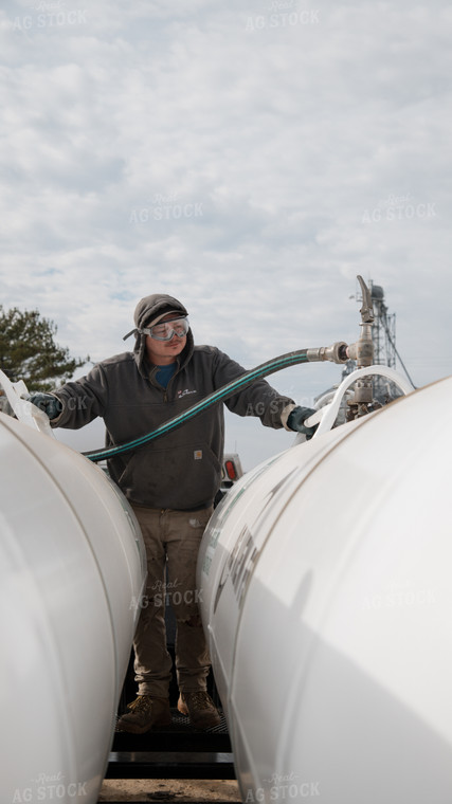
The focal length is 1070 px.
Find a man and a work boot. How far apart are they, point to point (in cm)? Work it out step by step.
Man: at (167, 485), depth ≈ 447.8 cm
Work boot: at (145, 714), depth ≈ 421.7 cm
Offset in the image plane ≈ 89.1 cm
Depth offset = 447.8 - 421.7 = 26.1 cm
Distance = √(offset in the image plane² + depth offset²) = √(89.1² + 26.1²) = 92.8 cm
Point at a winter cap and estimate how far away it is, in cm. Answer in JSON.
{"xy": [155, 311], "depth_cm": 441.2}
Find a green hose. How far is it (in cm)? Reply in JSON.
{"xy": [205, 404], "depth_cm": 417.6}
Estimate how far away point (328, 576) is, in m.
2.369
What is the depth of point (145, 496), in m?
4.480
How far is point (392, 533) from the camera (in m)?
2.313
